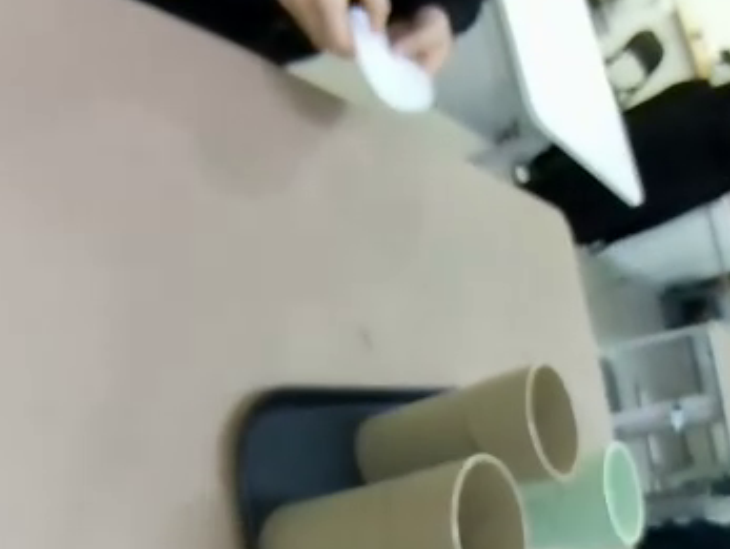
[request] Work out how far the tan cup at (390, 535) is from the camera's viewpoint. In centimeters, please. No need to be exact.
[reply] 41cm
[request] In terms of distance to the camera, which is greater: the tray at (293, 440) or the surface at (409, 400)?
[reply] The surface at (409, 400)
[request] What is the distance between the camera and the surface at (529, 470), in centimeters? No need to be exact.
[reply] 50cm
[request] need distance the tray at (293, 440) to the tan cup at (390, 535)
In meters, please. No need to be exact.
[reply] 0.15m
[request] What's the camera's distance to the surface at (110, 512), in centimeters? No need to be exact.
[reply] 40cm
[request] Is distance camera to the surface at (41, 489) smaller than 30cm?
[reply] No
